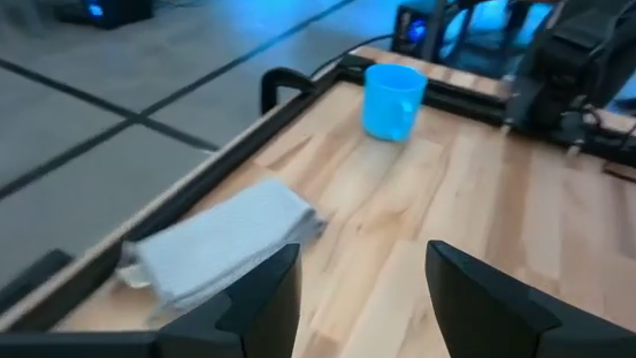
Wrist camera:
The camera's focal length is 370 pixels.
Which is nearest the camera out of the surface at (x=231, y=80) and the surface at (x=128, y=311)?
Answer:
the surface at (x=128, y=311)
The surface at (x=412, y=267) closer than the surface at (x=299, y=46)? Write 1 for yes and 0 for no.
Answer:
1
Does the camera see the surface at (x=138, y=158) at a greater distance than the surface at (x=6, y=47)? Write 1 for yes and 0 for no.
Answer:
0
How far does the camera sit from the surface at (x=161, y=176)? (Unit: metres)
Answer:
1.74 m
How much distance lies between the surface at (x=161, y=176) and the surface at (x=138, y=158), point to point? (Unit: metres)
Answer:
0.20 m
